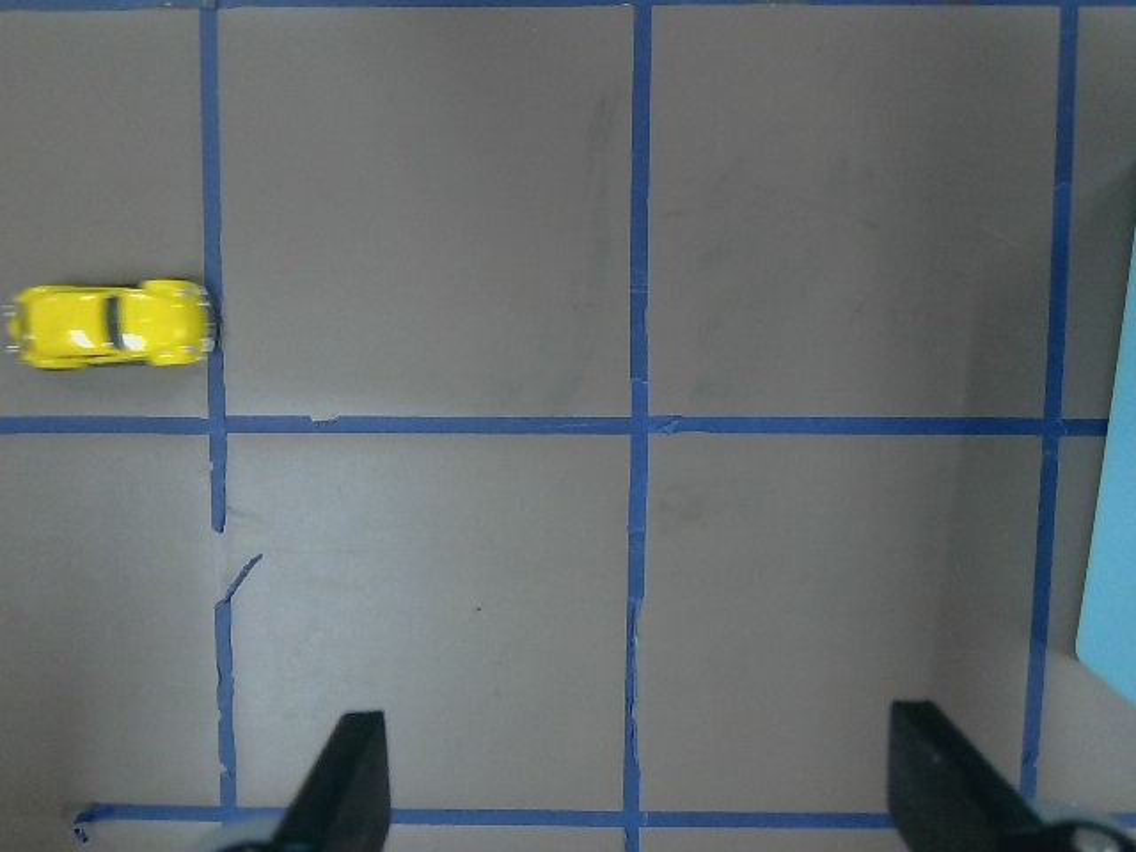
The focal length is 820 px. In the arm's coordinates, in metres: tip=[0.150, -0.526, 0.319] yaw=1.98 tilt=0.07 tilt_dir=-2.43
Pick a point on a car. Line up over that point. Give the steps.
Car: pixel (64, 327)
Going straight down, the gripper lands at: (606, 509)
Error right in the image ≈ -0.300 m
Error up in the image ≈ 0.109 m
Image right, in the arm's axes = (cos(yaw), sin(yaw)) = (cos(1.98), sin(1.98)) = (-0.398, 0.917)
Image up, in the arm's axes = (-sin(yaw), cos(yaw)) = (-0.917, -0.398)
Move = error right × image right + error up × image up = -0.300 × (-0.398, 0.917) + 0.109 × (-0.917, -0.398) = (0.019, -0.318) m
Target = tip + move = (0.150, -0.526) + (0.019, -0.318) = (0.169, -0.844) m
Distance to move = √(0.019² + (-0.318)²) = 0.319 m
Lined up before the move (within 0.02 m)? 0.319 ≥ 0.02, so no
